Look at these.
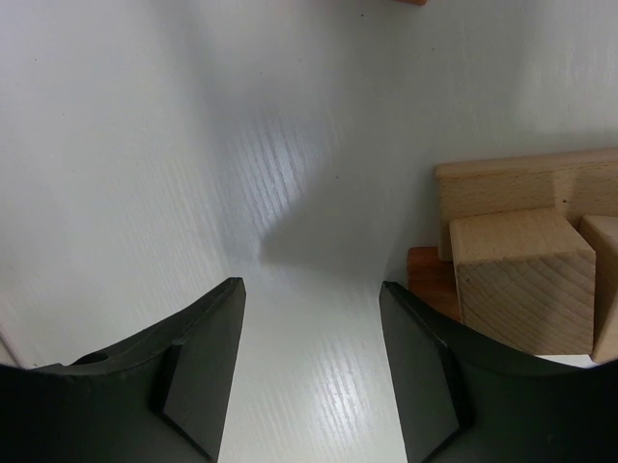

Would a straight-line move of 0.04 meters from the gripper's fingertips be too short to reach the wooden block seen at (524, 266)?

yes

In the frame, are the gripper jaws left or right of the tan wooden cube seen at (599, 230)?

left

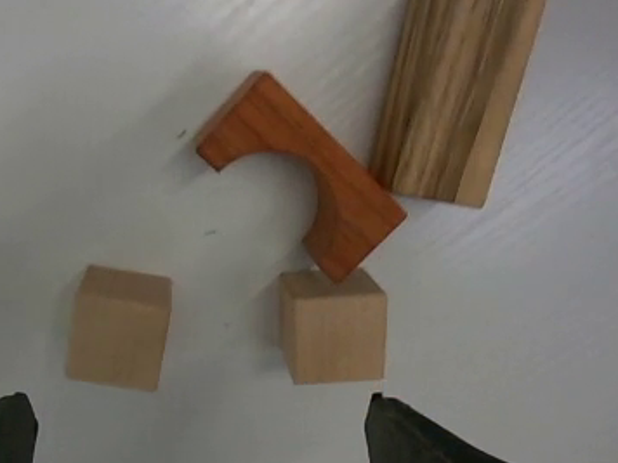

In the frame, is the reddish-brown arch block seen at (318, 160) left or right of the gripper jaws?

right

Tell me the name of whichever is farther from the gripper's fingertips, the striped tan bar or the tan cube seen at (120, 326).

striped tan bar

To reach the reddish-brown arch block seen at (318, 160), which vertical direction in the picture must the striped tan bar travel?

down

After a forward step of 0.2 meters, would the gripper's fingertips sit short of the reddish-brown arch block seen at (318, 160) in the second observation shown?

no

